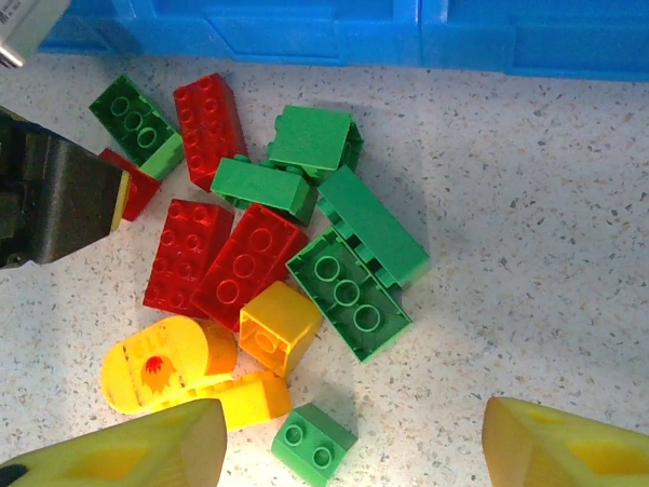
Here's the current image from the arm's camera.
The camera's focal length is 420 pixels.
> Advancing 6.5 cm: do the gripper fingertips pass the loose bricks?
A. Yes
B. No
B
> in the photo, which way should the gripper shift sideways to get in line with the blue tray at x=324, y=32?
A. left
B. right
A
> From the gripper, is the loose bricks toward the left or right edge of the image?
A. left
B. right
A
